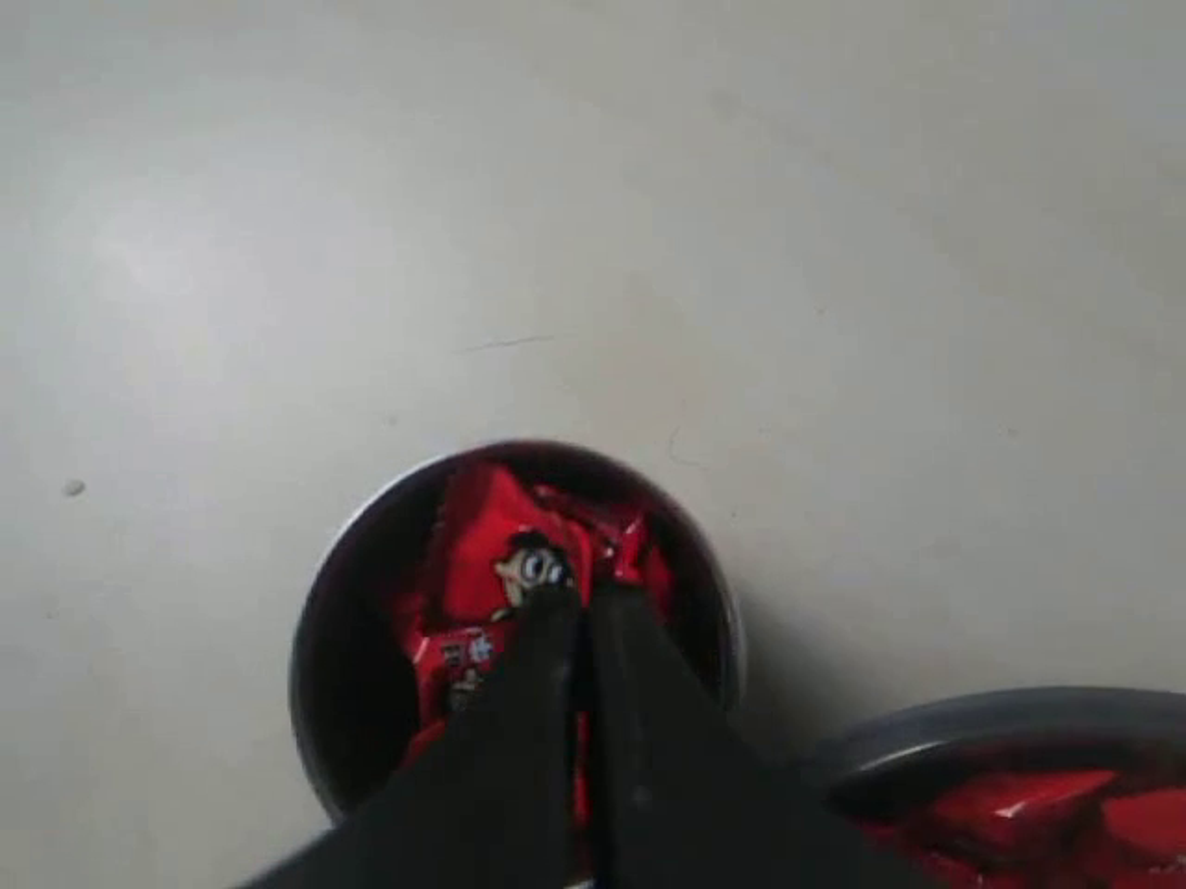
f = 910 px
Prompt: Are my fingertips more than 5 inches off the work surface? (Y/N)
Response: N.

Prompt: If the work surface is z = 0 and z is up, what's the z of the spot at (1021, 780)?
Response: Its height is 0.9 inches.

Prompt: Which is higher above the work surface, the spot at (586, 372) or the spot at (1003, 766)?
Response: The spot at (1003, 766) is higher.

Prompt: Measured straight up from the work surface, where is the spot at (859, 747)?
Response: It's 1.4 inches up.

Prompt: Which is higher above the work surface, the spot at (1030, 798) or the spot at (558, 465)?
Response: It's the spot at (558, 465).

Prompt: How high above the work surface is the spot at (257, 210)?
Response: Its height is 0.0 inches.

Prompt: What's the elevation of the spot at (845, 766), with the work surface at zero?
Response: Its height is 1.5 inches.

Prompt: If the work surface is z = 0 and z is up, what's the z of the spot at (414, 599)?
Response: Its height is 2.7 inches.

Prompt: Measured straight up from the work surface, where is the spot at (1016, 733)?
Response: Its height is 1.4 inches.

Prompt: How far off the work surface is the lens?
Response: It's 8.5 inches up.

